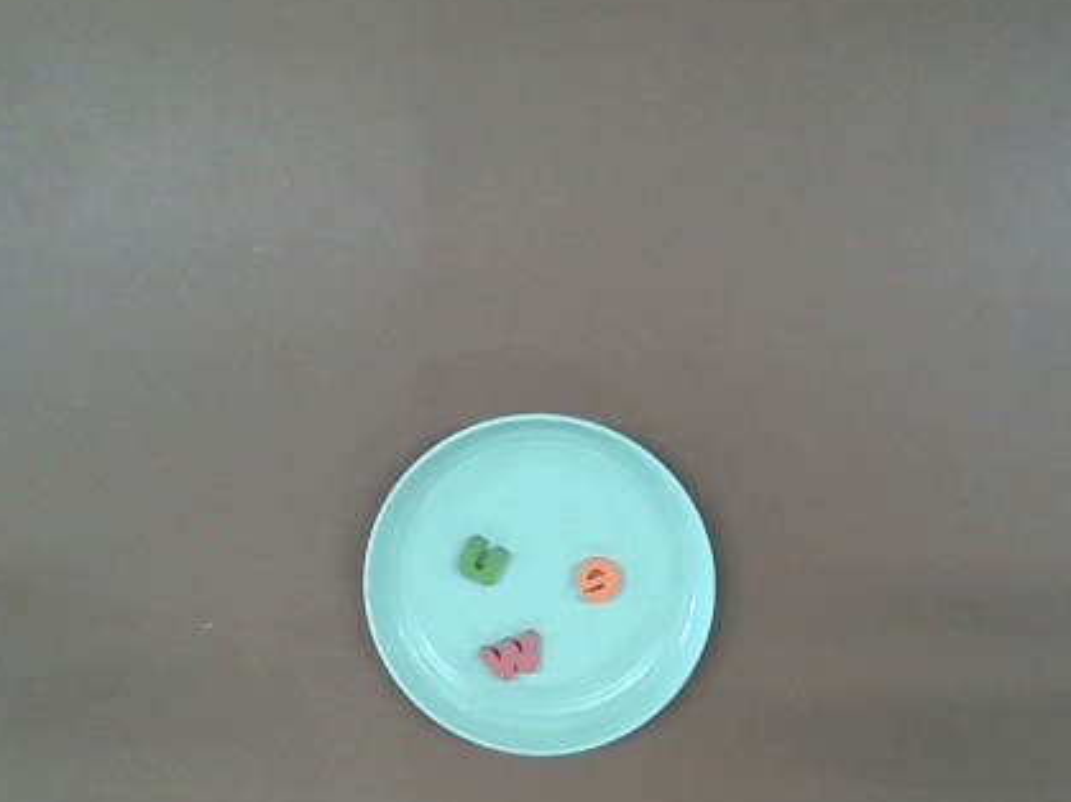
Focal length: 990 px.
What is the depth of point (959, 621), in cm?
57.5
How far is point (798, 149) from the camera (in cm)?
53.2
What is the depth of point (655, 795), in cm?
60.2
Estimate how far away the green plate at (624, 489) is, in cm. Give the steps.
Real size ≈ 19.8 cm
Edges: (364, 586), (714, 586)
Apparent size = 714 - 364 = 350 px
Depth = focal length * real size / apparent size = 990 * 19.8 / 350 = 56.0 cm
